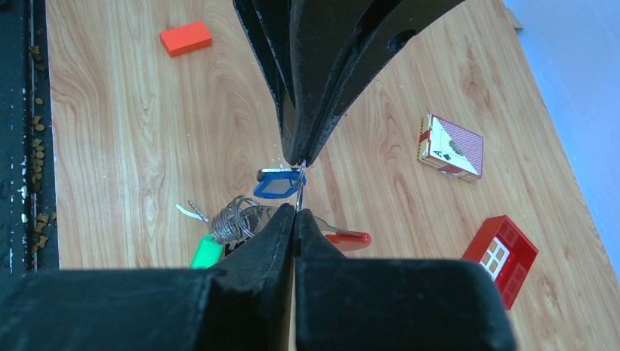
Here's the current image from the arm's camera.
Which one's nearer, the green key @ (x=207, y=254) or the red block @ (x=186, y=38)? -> The green key
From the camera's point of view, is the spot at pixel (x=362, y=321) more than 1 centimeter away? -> Yep
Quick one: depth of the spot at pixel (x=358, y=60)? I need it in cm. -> Approx. 10.0 centimeters
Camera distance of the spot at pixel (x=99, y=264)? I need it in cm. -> Approx. 27.9 centimeters
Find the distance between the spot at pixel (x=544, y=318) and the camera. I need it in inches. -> Approx. 16.8 inches
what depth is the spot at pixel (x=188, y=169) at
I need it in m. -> Approx. 0.328 meters
